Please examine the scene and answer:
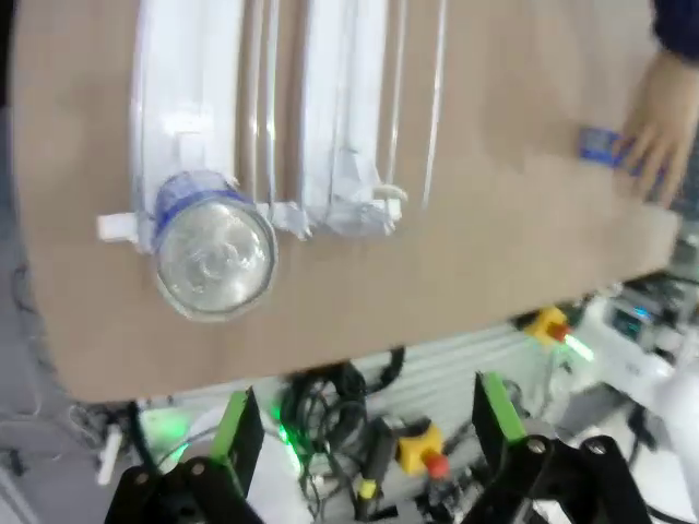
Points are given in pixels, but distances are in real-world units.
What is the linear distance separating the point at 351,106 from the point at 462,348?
52.6cm

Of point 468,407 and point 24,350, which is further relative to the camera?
point 24,350

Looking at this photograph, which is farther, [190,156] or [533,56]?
[533,56]

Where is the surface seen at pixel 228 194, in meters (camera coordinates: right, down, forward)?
(-0.048, -0.029, 0.152)

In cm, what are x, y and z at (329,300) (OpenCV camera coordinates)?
(-1.9, 3.0, 35.8)

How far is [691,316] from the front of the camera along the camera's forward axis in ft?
5.677

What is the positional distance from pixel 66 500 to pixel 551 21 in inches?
83.59

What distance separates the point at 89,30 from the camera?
189 mm

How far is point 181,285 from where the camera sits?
5.89 inches

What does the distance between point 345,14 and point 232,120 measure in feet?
0.396

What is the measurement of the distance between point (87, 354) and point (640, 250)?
0.892 m

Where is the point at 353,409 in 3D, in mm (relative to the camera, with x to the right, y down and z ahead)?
(5, 212, 567)

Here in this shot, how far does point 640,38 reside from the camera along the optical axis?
448 millimetres

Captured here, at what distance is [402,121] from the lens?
32.5cm

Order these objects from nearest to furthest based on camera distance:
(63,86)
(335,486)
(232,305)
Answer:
1. (232,305)
2. (63,86)
3. (335,486)

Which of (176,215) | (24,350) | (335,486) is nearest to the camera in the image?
(176,215)

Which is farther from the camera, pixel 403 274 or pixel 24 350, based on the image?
pixel 24 350

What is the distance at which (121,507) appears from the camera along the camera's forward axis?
7.6 cm

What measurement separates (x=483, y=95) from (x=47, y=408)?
1552 millimetres

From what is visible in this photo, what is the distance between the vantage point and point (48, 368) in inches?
40.40

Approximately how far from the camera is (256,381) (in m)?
0.508

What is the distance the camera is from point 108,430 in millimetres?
1175
